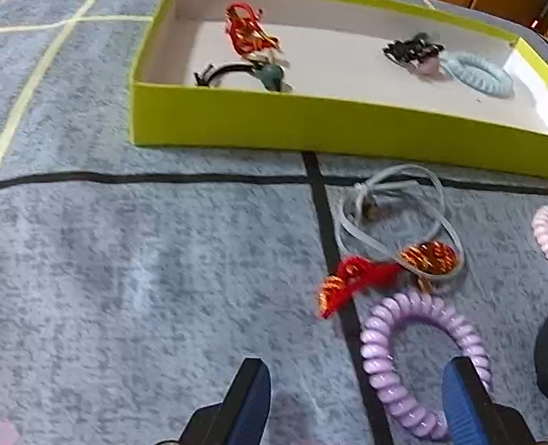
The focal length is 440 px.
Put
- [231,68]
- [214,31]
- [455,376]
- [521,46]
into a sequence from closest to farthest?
[455,376], [231,68], [214,31], [521,46]

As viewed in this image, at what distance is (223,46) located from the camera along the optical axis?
0.865 ft

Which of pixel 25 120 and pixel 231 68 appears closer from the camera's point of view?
pixel 25 120

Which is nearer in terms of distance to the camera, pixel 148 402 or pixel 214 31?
pixel 148 402

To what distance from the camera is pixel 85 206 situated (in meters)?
0.169

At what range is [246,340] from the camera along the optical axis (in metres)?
0.142

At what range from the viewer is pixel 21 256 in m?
0.150

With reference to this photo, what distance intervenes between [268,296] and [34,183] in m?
0.114

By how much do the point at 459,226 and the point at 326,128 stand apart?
0.076m

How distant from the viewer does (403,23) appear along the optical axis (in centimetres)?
29.8

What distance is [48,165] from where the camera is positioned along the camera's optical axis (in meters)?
0.180

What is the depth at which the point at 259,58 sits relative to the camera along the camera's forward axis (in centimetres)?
25.3

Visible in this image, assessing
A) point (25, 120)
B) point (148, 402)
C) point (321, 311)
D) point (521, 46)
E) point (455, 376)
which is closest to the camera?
point (455, 376)

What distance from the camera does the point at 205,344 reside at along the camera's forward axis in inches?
5.49

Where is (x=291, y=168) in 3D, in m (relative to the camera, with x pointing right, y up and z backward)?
(0.007, 0.025, -0.199)

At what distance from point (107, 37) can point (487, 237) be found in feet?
0.853

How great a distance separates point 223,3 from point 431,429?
0.936ft

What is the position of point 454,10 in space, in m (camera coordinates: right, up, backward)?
(0.177, 0.227, -0.393)

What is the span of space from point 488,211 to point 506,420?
0.142 meters

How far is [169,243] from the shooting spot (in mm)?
164

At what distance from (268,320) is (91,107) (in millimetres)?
147

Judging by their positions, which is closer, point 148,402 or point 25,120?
point 148,402

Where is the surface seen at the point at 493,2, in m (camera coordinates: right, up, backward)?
(0.539, 0.591, -0.938)
